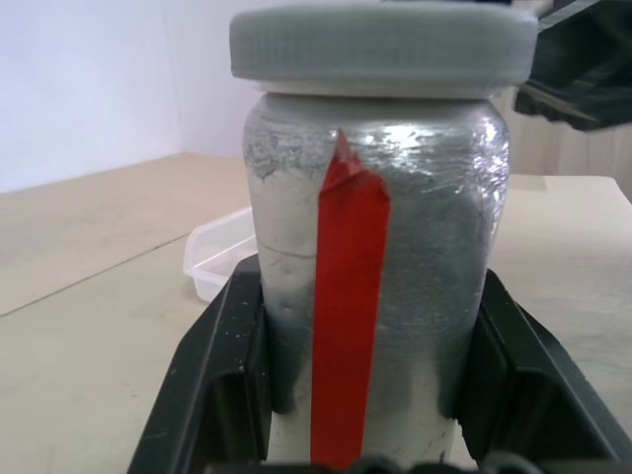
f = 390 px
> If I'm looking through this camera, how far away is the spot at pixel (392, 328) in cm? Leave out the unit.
6.1
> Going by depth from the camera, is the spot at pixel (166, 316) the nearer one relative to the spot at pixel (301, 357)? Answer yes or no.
No
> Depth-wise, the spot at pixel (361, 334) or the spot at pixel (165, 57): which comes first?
spot at pixel (361, 334)
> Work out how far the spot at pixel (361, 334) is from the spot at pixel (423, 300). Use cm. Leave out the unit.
1.1
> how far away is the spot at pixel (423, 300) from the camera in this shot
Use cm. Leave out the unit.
6.0
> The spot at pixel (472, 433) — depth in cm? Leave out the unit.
6.9
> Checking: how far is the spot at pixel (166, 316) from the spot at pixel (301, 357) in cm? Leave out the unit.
19.7
